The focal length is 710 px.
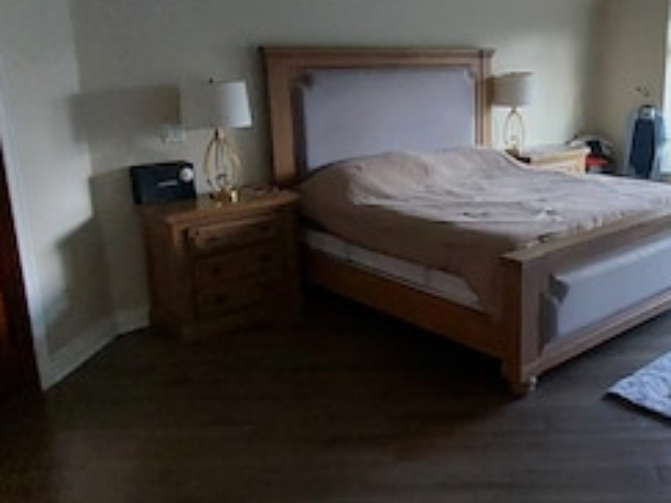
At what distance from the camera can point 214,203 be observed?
12.6 feet

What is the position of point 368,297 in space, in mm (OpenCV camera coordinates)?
(201, 227, 3704)

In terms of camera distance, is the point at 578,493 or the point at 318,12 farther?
the point at 318,12

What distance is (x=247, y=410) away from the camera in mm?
3096

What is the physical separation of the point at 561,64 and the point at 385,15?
180 centimetres

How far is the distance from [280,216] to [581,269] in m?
1.64

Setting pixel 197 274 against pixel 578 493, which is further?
pixel 197 274

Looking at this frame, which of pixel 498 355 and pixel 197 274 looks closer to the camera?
pixel 498 355

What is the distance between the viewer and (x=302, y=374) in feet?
11.0

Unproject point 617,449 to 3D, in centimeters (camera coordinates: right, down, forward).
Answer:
(103, 73, 248)

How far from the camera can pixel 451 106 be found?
4809mm

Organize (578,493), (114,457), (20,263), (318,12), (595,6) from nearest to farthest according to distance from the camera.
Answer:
(578,493), (114,457), (20,263), (318,12), (595,6)

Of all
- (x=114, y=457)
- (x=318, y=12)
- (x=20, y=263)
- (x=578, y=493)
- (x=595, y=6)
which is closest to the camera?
(x=578, y=493)

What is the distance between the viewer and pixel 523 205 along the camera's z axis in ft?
11.4

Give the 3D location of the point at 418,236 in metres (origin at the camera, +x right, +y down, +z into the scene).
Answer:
(0.40, -0.07, 3.30)

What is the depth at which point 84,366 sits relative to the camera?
370cm

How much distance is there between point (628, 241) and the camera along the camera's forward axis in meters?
3.23

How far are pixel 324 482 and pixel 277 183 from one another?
84.2 inches

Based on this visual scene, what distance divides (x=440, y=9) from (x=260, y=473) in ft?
10.9

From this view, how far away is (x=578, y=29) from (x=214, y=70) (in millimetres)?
3151

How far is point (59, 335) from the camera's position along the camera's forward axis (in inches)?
143

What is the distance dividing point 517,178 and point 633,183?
2.38ft

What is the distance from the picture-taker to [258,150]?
168 inches
